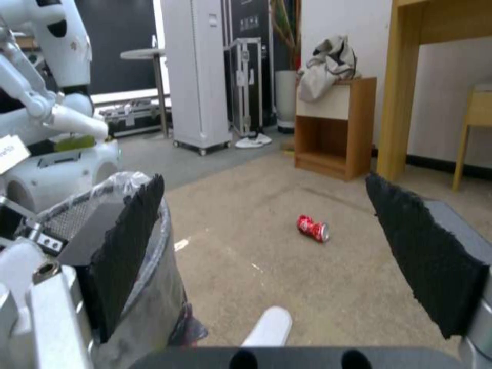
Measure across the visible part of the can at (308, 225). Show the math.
True span ~ 13.0 cm
Edge pixels: (297, 220), (328, 235)
Span in pixels = sqrt((328 - 297)**2 + (235 - 220)**2) = 34 px
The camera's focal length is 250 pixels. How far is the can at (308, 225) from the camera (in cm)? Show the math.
Distance = focal length * true span / span in pixels = 250 * 13.0 / 34 = 95.6 cm
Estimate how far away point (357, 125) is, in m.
1.430
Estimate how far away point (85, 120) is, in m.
1.323
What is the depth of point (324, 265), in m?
0.876
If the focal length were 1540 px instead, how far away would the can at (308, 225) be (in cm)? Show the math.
Distance = focal length * true span / span in pixels = 1540 * 13.0 / 34 = 588.8 cm
